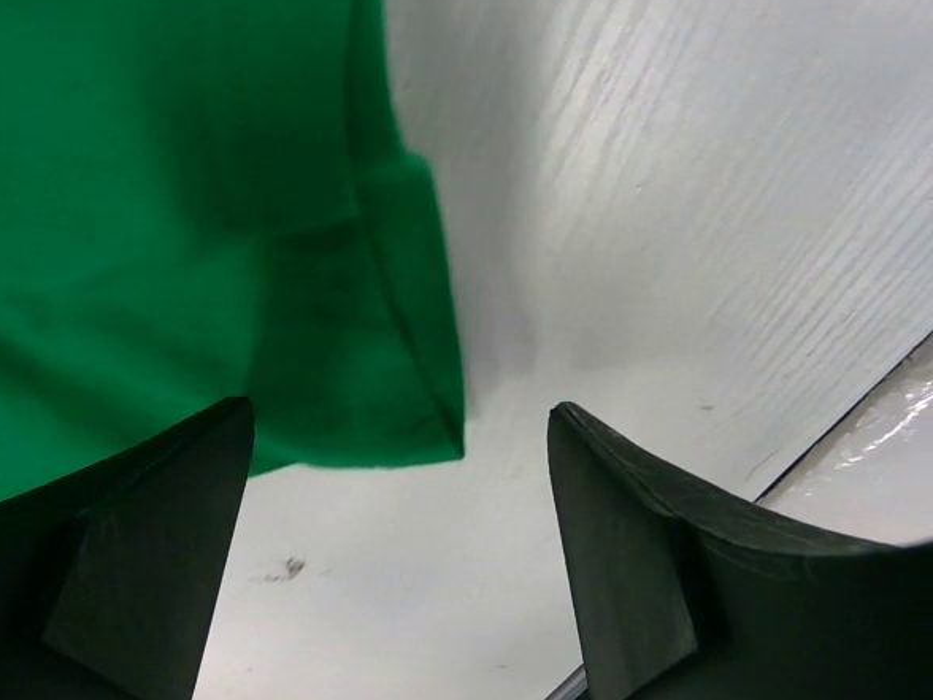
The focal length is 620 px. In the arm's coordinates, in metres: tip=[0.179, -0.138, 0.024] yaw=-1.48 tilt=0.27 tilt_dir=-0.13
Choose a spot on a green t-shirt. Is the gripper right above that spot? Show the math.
Green t-shirt: pixel (176, 207)
Spot straight below the gripper: (395, 382)
Offset right in the picture ~ -0.043 m
Offset up in the picture ~ 0.051 m
Picture right, in the arm's axes = (cos(yaw), sin(yaw)) = (cos(-1.48), sin(-1.48)) = (0.091, -0.996)
Picture up, in the arm's axes = (-sin(yaw), cos(yaw)) = (0.996, 0.091)
Move = offset right * picture right + offset up * picture up = -0.043 * (0.091, -0.996) + 0.051 * (0.996, 0.091) = (0.047, 0.047) m
New position = tip + move = (0.179, -0.138) + (0.047, 0.047) = (0.226, -0.091) m
Distance to move = sqrt(0.047**2 + 0.047**2) = 0.066 m
Lined up (within 0.02 m)? 0.066 >= 0.02, so no
